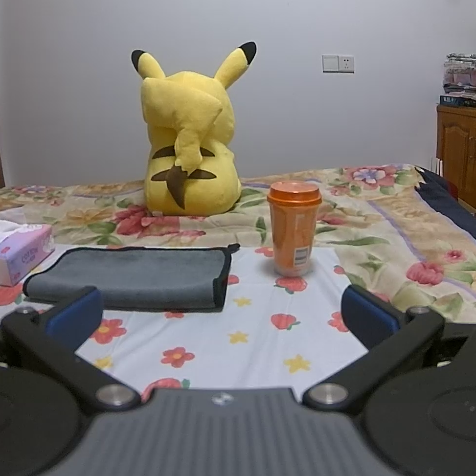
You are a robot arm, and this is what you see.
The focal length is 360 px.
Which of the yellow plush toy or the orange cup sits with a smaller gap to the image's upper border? the yellow plush toy
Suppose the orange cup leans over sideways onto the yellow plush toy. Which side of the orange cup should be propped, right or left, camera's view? left
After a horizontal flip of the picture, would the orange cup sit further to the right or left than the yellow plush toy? left
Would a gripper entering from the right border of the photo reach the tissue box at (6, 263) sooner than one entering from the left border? no
